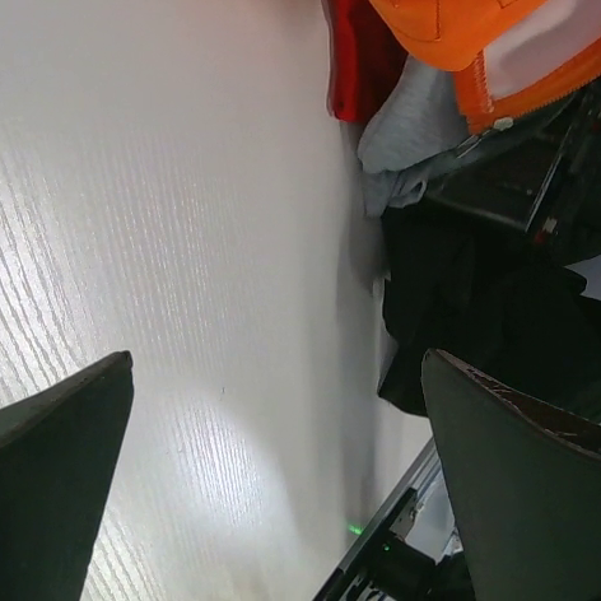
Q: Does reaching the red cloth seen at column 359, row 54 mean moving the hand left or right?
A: Right
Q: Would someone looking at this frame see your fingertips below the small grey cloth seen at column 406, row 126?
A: Yes
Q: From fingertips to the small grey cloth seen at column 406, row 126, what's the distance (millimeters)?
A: Approx. 238mm
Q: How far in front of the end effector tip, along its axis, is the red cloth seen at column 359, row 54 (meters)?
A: Approx. 0.262m
